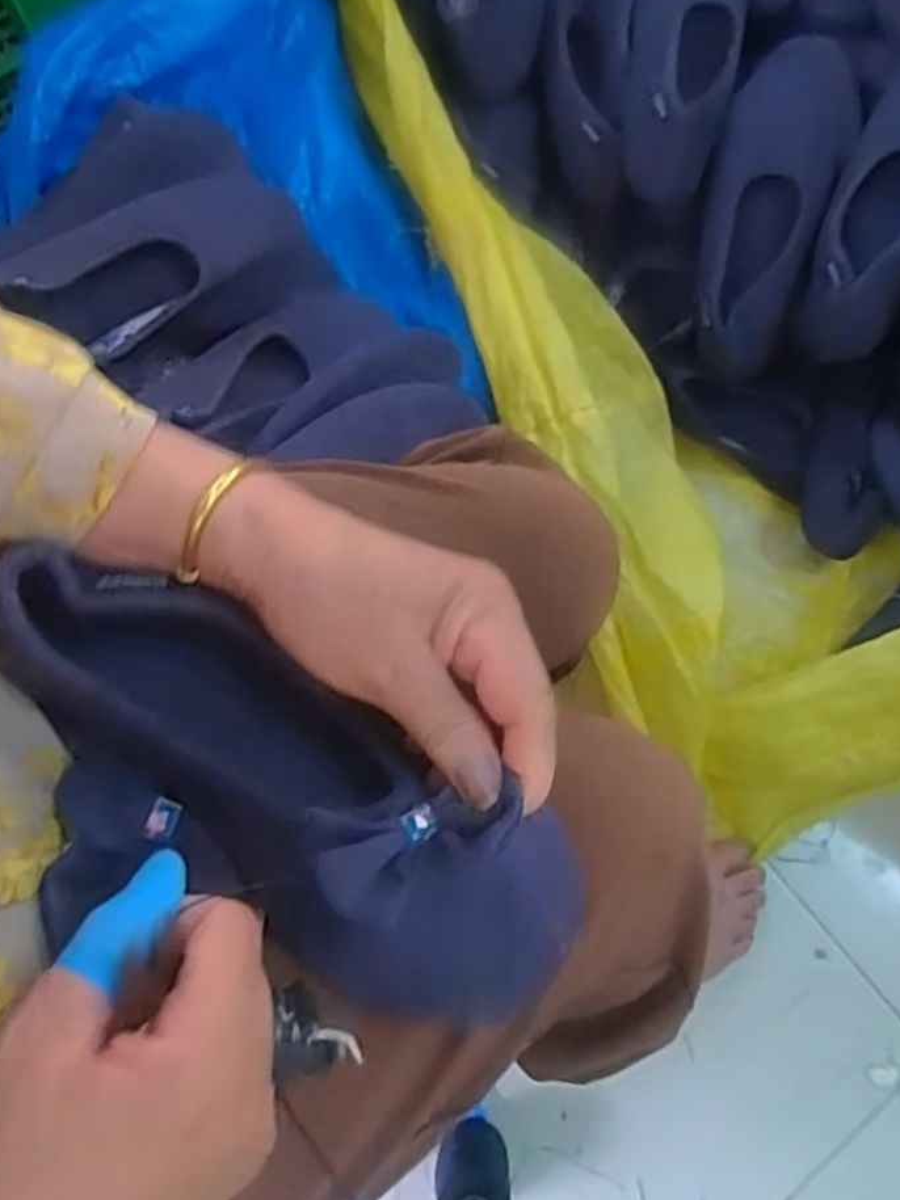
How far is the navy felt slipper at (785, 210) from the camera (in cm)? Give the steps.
Edges: (828, 38), (703, 364)
Actual span parallel to the image plane ≈ 31.5 cm
Apparent span = √((828 − 703)² + (364 − 38)²) = 349 px
Focal length ≈ 890 px
Distance from the camera = focal length × actual span / apparent span = 890 × 31.5 / 349 = 80.3 cm
